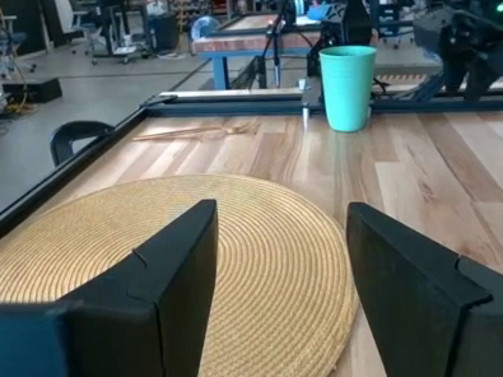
The camera is separated from the round woven placemat at pixel (x=284, y=301) by 324 mm.
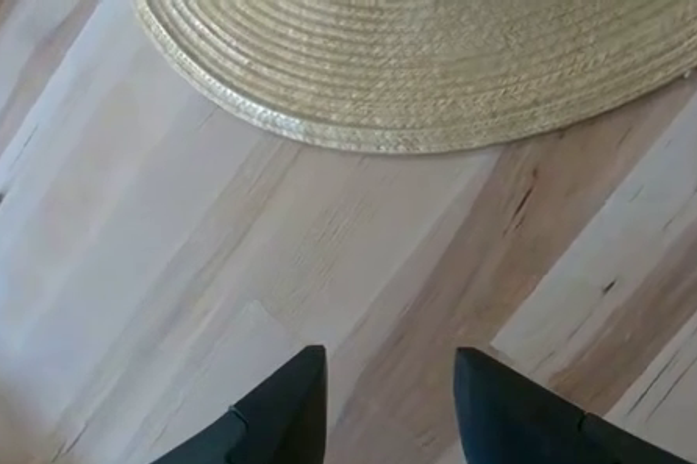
The camera is separated from the round woven yellow placemat at pixel (x=391, y=75) by 205 mm.
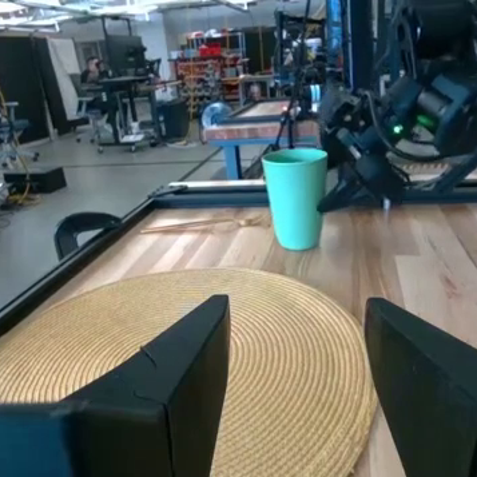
The camera is separated from the woven placemat at pixel (x=299, y=400) by 325 mm.
